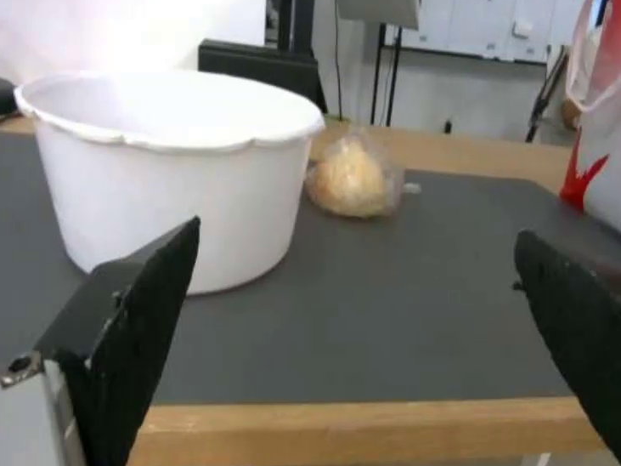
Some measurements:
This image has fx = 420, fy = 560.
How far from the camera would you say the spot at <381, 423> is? 24.8 cm.
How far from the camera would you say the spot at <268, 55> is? 70.1 cm.
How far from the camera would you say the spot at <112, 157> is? 25.8 cm.
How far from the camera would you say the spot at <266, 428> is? 24.0 cm.
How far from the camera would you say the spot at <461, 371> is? 28.2 cm.
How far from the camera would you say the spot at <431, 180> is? 58.6 cm.
